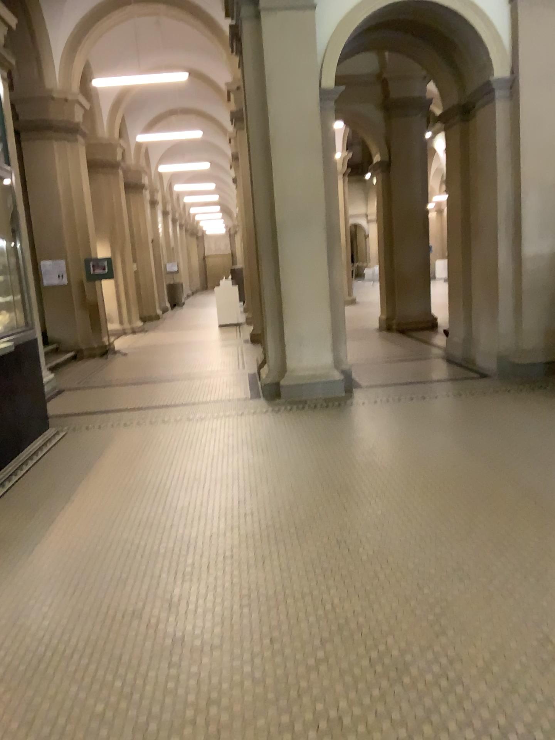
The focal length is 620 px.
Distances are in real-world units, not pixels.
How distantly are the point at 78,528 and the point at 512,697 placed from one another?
2502 mm

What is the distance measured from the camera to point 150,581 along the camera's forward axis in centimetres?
294

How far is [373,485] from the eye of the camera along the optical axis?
396 centimetres

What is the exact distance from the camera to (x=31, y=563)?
127 inches

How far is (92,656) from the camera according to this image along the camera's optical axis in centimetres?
240

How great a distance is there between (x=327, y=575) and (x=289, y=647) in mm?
559

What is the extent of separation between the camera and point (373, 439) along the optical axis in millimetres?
4934

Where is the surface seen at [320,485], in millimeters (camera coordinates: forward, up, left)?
(4027, -769, -276)

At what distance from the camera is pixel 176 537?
340 cm

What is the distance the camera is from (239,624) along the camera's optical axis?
2.53 metres

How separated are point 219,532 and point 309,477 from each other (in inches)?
37.6

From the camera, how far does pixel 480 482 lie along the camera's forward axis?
3896 millimetres

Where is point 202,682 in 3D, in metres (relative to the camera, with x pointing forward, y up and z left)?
(2.20, -1.12, 0.27)

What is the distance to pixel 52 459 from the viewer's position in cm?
491

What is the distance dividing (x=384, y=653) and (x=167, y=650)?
32.7 inches

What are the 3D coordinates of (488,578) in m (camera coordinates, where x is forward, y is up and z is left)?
(2.74, -0.93, -0.93)
